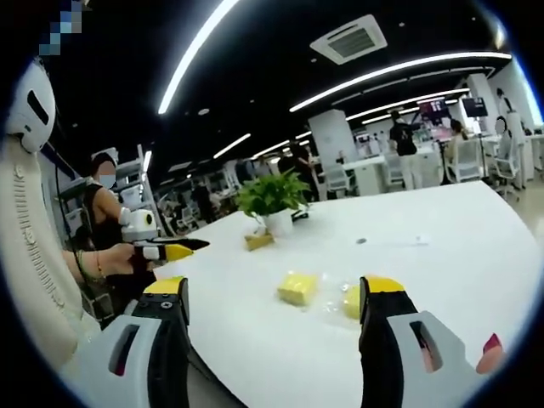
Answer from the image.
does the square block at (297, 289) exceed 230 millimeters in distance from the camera yes
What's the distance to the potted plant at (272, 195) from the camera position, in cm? It's 83.7 centimeters away.
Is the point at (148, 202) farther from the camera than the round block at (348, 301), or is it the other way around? My answer is the point at (148, 202).
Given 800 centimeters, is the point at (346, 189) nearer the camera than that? yes
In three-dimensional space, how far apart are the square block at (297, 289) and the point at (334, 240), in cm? Close to 33.5 centimeters.
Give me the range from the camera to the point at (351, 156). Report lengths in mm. Its depth is about 5361 millimeters.
